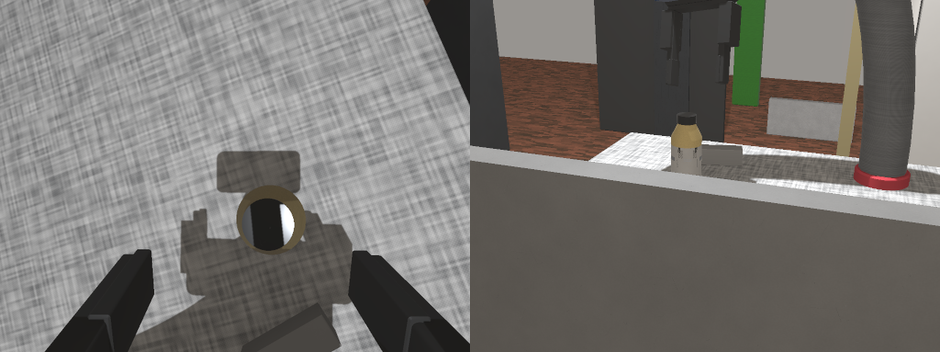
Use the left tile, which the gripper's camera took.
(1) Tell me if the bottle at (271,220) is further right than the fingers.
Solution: yep
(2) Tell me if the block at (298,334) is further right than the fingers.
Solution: yep
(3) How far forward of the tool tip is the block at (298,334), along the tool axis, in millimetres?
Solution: Still 94 mm.
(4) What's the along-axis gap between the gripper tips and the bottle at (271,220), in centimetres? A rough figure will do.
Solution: Approximately 5 cm.
